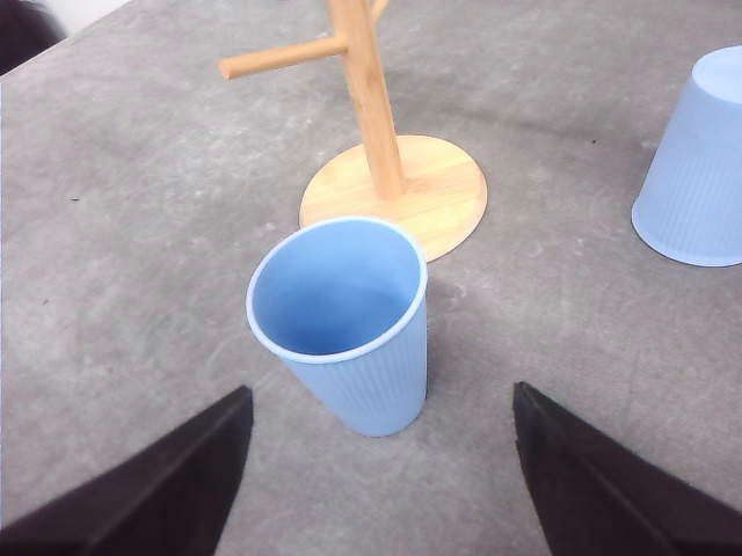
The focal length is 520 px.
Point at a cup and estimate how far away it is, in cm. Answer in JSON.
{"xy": [336, 301], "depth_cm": 29.3}
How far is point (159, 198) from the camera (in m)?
0.49
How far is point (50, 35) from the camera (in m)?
1.58
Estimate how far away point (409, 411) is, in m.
0.29
